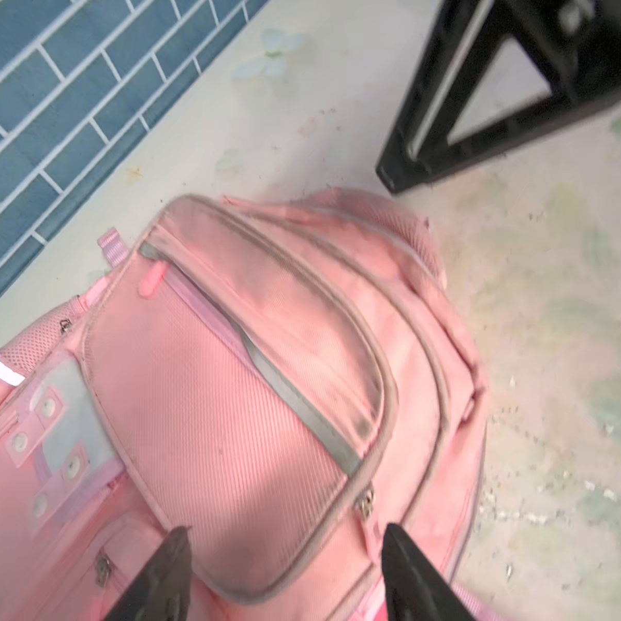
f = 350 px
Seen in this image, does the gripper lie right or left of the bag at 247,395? right
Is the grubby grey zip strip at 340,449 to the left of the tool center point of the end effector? No.
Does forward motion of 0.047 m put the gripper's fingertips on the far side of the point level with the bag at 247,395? No.
